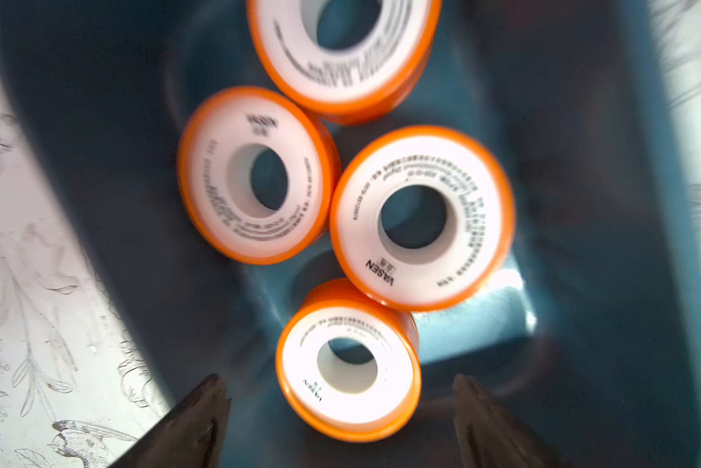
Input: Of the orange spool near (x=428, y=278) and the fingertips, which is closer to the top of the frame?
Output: the orange spool near (x=428, y=278)
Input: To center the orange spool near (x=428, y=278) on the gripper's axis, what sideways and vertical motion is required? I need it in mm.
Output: 36 mm to the right, 22 mm up
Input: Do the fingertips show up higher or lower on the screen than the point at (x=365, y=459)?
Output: higher
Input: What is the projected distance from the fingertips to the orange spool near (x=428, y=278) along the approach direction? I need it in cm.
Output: approx. 3.2 cm
